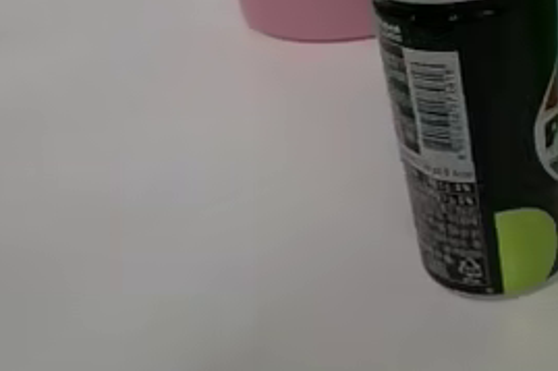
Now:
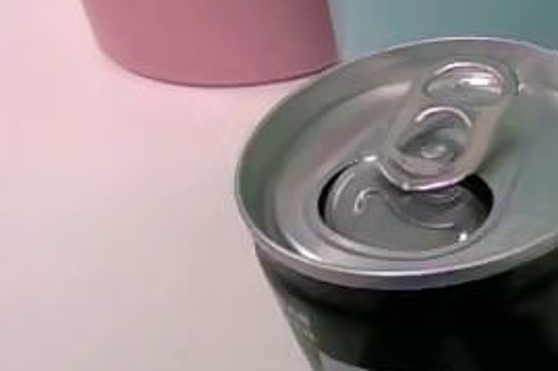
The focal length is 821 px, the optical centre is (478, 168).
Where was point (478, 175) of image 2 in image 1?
out of view
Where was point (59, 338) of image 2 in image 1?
[236, 173]
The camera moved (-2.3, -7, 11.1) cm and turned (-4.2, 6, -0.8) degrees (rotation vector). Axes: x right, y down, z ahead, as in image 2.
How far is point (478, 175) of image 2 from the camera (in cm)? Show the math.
Same point in image 1: out of view, so can't triangulate
Depth by eye ≈ 10.7 cm
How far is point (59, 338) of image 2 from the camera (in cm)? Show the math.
Same point in image 1: (236, 173)
Lens distortion: too large to triangulate
Depth by eye ≈ 21.8 cm
